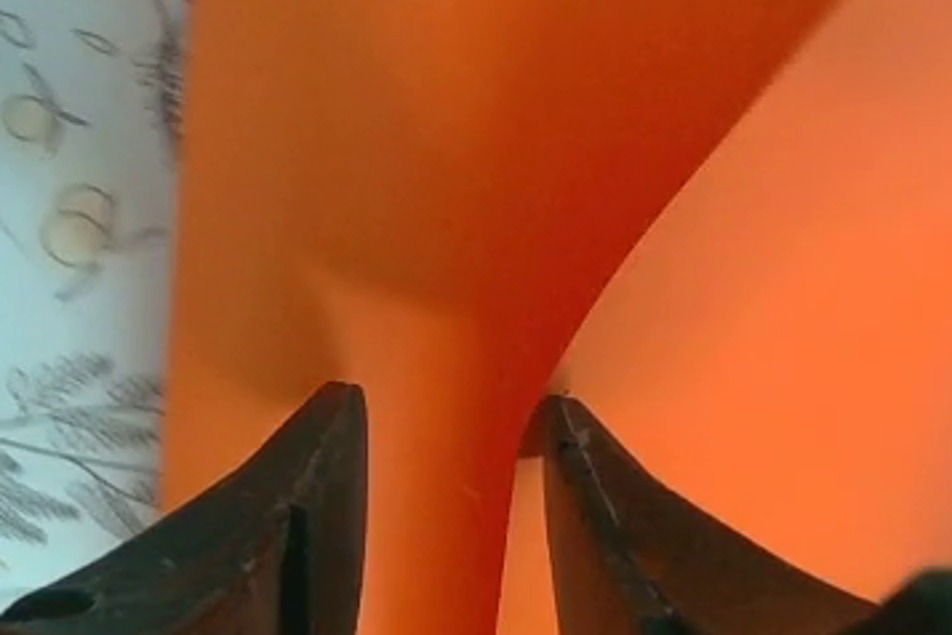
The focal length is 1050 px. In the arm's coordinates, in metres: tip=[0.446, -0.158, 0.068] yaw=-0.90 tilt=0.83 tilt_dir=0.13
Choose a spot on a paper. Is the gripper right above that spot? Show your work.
Paper: at (481, 118)
Going straight down, the gripper lands at: (343, 350)
Error right in the picture ≈ 0.025 m
Error up in the picture ≈ 0.041 m
Picture right, in the arm's axes = (cos(yaw), sin(yaw)) = (cos(-0.90), sin(-0.90)) = (0.622, -0.783)
Picture up, in the arm's axes = (-sin(yaw), cos(yaw)) = (0.783, 0.622)
Move = error right × picture right + error up × picture up = 0.025 × (0.622, -0.783) + 0.041 × (0.783, 0.622) = (0.048, 0.006) m
New position = tip + move = (0.446, -0.158) + (0.048, 0.006) = (0.494, -0.152) m
Length of the move = √(0.048² + 0.006²) = 0.048 m
Lined up (within 0.02 m)? 0.048 ≥ 0.02, so no
